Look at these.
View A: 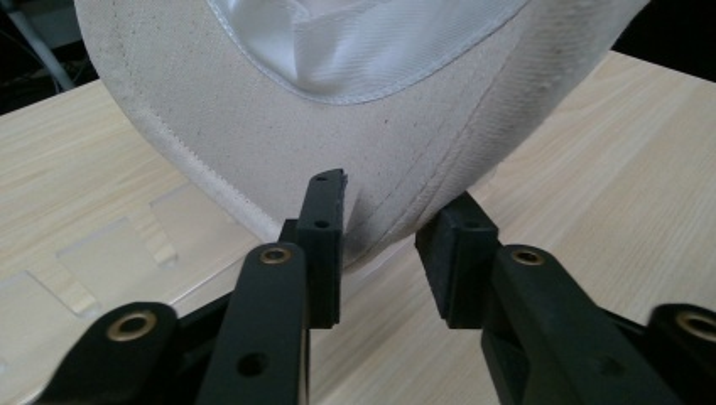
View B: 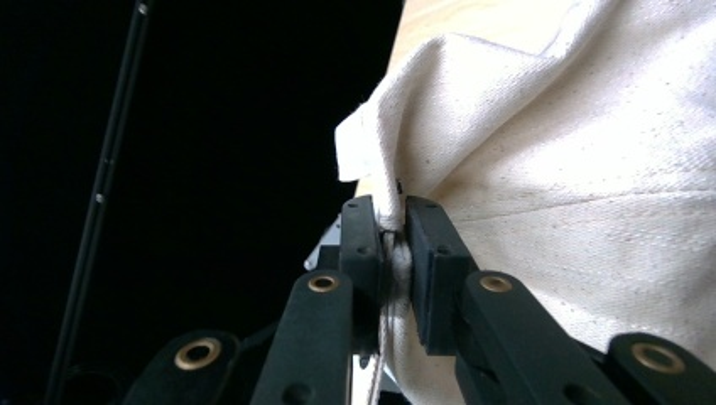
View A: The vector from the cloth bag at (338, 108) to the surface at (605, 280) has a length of 17.7 centimeters.
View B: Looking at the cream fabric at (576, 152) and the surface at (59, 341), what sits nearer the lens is the cream fabric at (576, 152).
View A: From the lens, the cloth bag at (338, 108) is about 13.3 centimeters away.
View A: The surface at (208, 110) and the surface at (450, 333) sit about 15.8 centimeters from each other.
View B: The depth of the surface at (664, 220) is 16.3 centimeters.
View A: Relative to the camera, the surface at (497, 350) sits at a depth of 7.5 centimeters.
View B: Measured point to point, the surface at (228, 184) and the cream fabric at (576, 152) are 112.2 centimeters apart.
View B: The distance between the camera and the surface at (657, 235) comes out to 16.4 centimeters.
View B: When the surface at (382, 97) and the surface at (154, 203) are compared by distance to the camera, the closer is the surface at (382, 97).
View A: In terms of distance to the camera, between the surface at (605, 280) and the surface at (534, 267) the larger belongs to the surface at (605, 280).
